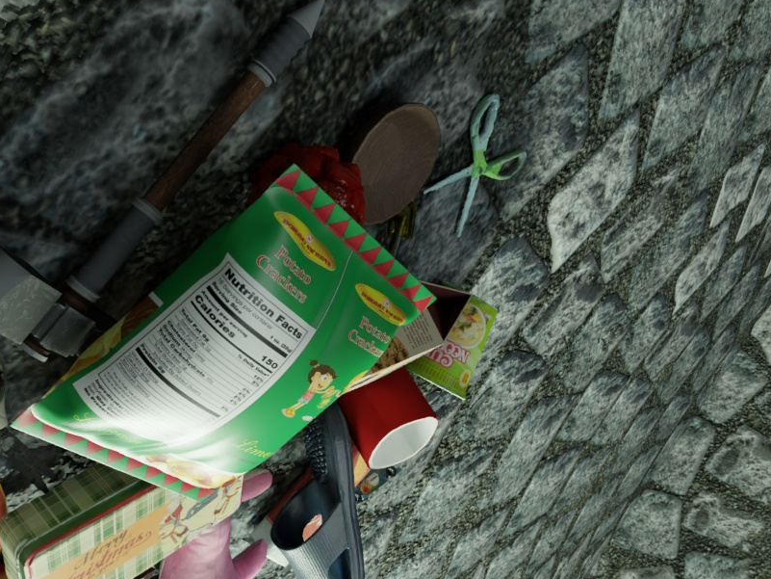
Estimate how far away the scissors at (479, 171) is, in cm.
92.0
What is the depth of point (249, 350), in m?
0.583
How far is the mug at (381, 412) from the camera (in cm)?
93.5
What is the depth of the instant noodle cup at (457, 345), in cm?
99.2
